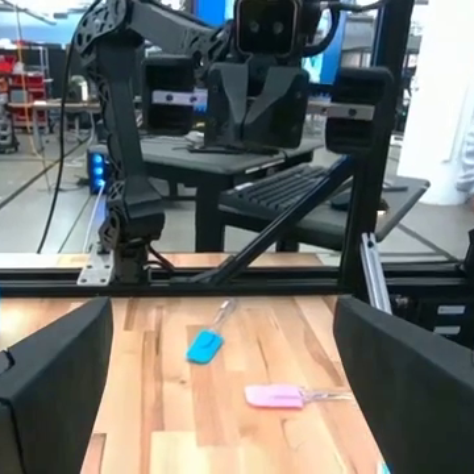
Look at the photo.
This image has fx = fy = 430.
<question>Approach-axis distance from fingertips to the pink spatula located at (263,395), please. Answer in cm. Just the number.</question>
<answer>28.3</answer>
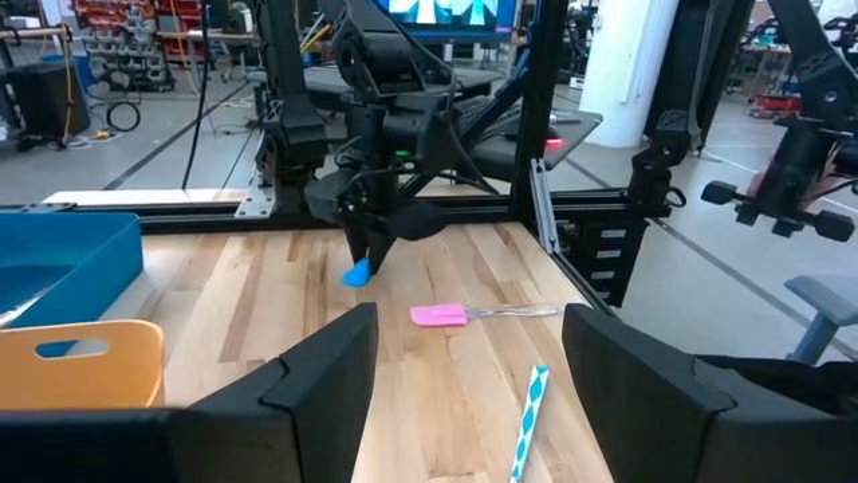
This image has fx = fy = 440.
<question>Approach-axis distance from fingertips to the pink spatula located at (445,314), please. Answer in cm. Just the number.</question>
<answer>32.7</answer>
